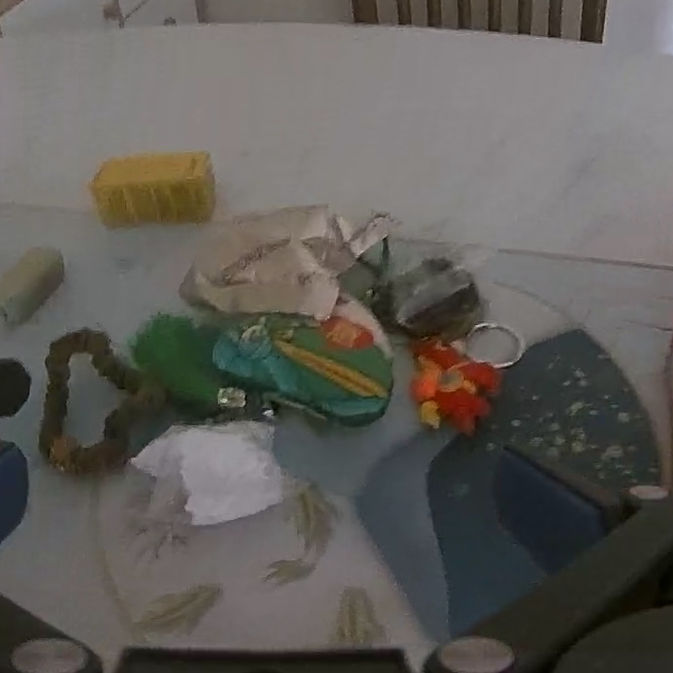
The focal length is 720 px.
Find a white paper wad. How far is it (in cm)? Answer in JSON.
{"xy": [218, 469], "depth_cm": 27.9}
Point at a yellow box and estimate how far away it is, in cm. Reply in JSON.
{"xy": [155, 188], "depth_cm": 43.2}
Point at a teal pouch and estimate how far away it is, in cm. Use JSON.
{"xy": [310, 368], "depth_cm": 29.6}
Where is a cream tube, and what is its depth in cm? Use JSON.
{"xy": [29, 285], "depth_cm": 39.3}
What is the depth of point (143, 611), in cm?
25.8
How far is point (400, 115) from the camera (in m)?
0.505
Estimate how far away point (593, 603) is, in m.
0.064
